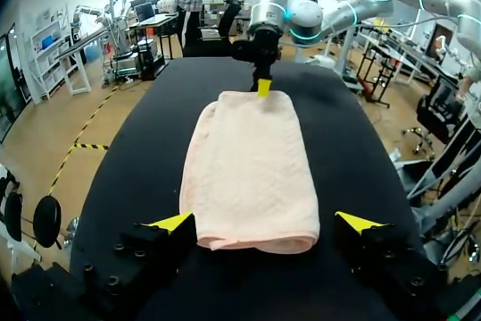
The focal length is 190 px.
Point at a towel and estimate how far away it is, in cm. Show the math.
Location: (250, 164)
Opposite edges: (180, 191), (307, 160)
Size in the image = √((307 − 180)² + (191 − 160)²) = 131 px
Real size ≈ 21.5 cm
Distance = focal length × real size ÷ size in the image = 190 × 21.5 ÷ 131 = 31.2 cm
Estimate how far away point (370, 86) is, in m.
2.160
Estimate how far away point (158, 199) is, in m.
0.271
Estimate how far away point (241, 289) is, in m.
0.198
